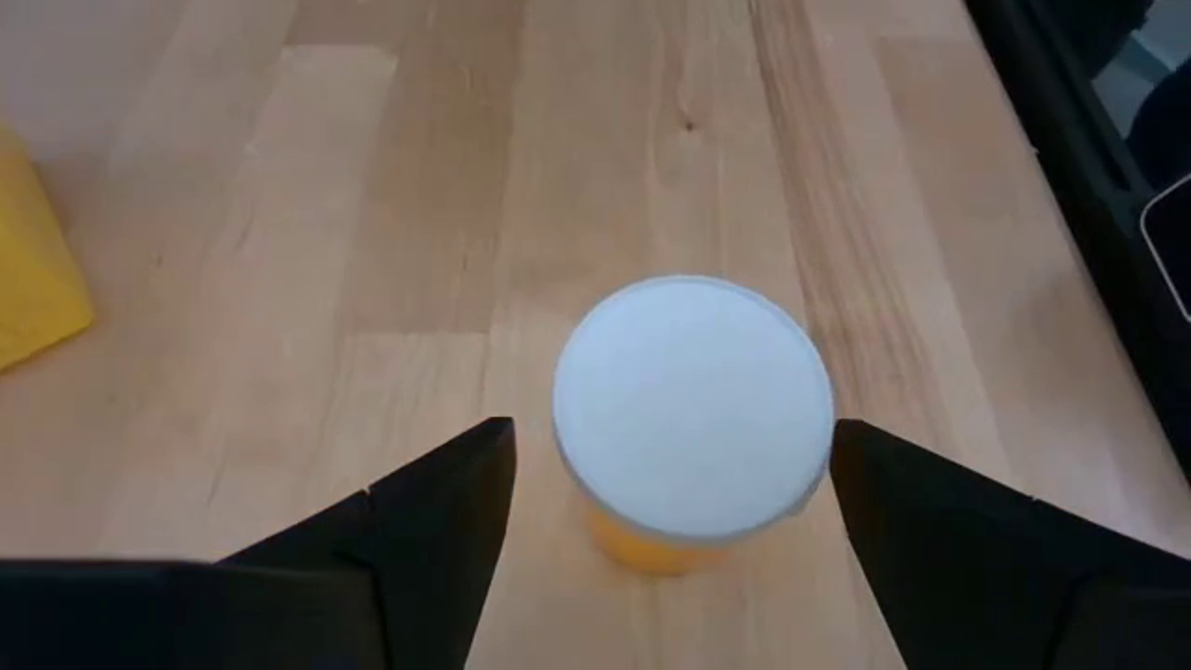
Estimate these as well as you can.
Estimate how far from the lens the white cap is. Give it in cm. Answer in JSON.
Answer: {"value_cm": 9.2}
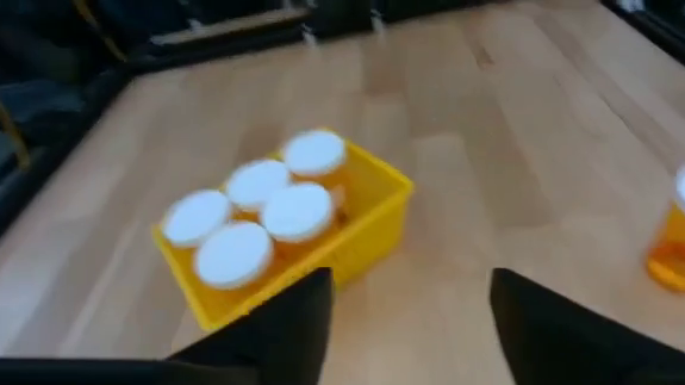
Estimate how far from the lens the white cap @ <234, 255> is. Give it in cm. Answer in JSON.
Answer: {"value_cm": 21.4}
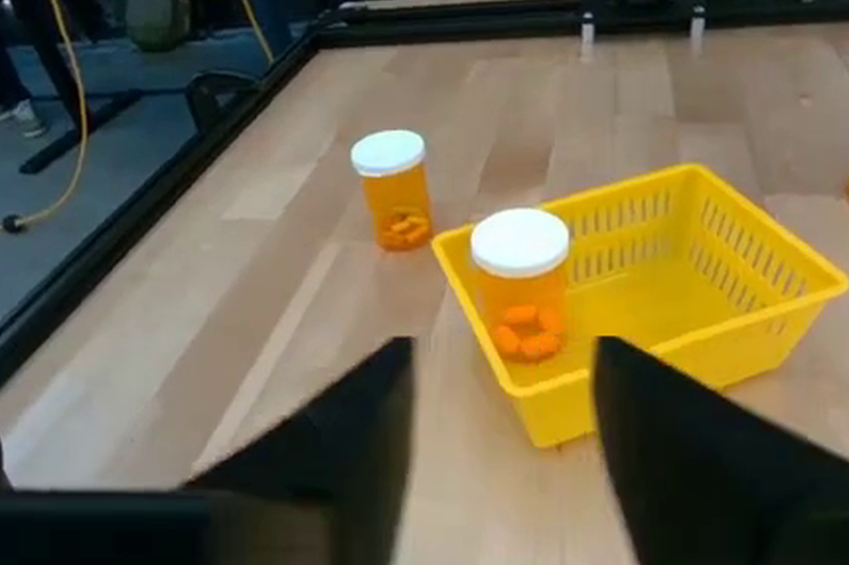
Estimate how far from the lens the basket is. Give it in cm. Answer in JSON.
Answer: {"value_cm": 34.5}
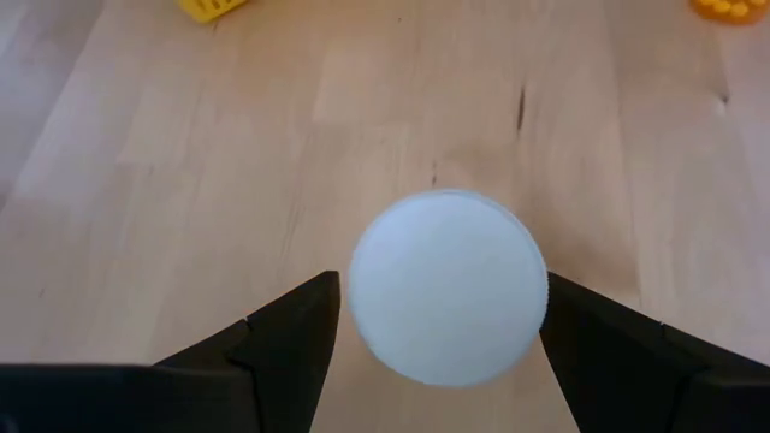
Estimate how far from the lens the white cap is. Give it in cm. Answer in JSON.
Answer: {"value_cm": 8.1}
